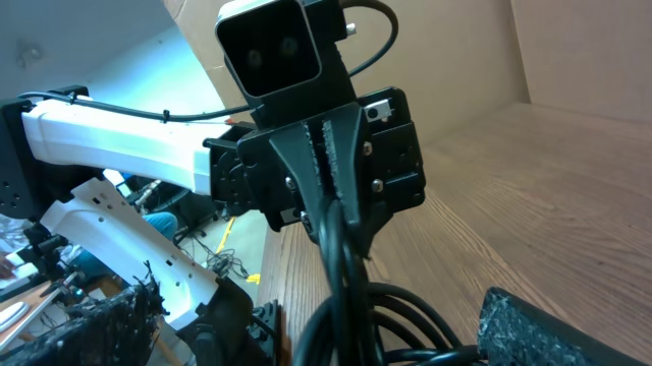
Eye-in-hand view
Depth-wise, of the surface at (615,233) and the surface at (419,78), the nearer is the surface at (615,233).
Depth-wise, of the surface at (191,32) and the surface at (109,232), the nearer is the surface at (109,232).
Depth-wise, of the surface at (105,321) and the surface at (71,179), the nearer is the surface at (105,321).
The photo places the surface at (213,329) at a depth of 37.5cm.
From the surface at (419,78) to the surface at (71,179) it is 80.4cm.
The straight-line distance between the surface at (105,321) and the surface at (213,329) is 34.3cm.
